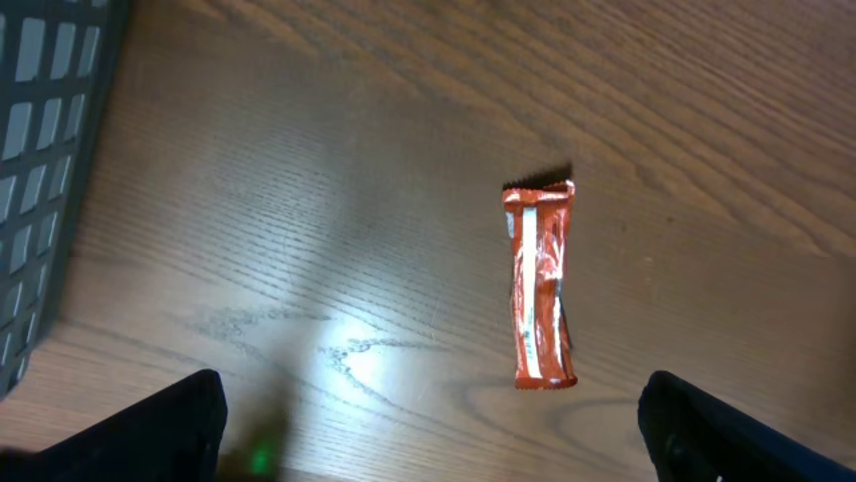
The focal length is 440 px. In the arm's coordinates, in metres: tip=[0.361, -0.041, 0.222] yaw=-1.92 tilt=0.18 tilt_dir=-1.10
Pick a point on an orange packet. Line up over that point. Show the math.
Orange packet: at (537, 206)
Where the gripper would land: (390, 186)
Error right in the picture ~ 0.105 m
Error up in the picture ~ -0.013 m
Picture right, in the arm's axes = (cos(yaw), sin(yaw)) = (cos(-1.92), sin(-1.92)) = (-0.342, -0.940)
Picture up, in the arm's axes = (-sin(yaw), cos(yaw)) = (0.940, -0.342)
Move = error right * picture right + error up * picture up = 0.105 * (-0.342, -0.940) + (-0.013) * (0.940, -0.342) = (-0.048, -0.094) m
Goal = tip + move = (0.361, -0.041) + (-0.048, -0.094) = (0.313, -0.135) m
Length of the move = sqrt((-0.048)**2 + (-0.094)**2) = 0.106 m
Already lined up (within 0.02 m)? 0.106 >= 0.02, so no
